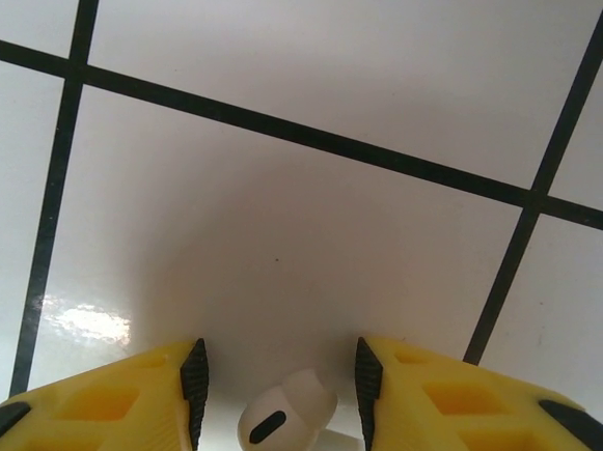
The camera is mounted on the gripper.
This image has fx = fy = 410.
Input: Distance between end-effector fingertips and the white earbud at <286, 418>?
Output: Something like 1.2 cm.
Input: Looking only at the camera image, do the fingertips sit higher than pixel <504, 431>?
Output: Yes.
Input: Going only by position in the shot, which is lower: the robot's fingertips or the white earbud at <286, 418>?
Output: In the shot, the white earbud at <286, 418> appears lower than the robot's fingertips.
